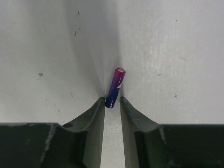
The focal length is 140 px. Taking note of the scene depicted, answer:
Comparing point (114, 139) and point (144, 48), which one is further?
point (114, 139)

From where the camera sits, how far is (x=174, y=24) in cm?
11.4

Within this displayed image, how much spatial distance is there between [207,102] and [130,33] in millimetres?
114

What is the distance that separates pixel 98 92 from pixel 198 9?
0.116 metres

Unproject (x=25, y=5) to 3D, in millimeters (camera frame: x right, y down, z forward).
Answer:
(-71, -64, 110)

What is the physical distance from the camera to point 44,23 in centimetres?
11.6

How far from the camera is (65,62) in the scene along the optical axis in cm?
13.2

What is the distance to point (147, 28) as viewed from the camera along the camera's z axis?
11.6 cm

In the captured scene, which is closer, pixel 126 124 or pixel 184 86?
pixel 126 124

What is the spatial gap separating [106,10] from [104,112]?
0.320 feet

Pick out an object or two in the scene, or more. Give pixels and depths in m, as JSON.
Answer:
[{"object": "purple battery", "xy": [115, 83], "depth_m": 0.134}]

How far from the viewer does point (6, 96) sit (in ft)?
0.497

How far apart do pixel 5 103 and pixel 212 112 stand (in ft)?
0.783

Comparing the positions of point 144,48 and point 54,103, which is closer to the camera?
point 144,48

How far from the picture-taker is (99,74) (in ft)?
0.450

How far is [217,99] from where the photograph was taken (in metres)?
0.148

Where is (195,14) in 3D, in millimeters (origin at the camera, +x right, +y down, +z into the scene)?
(67, -58, 110)

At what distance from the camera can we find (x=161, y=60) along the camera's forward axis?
0.423 feet
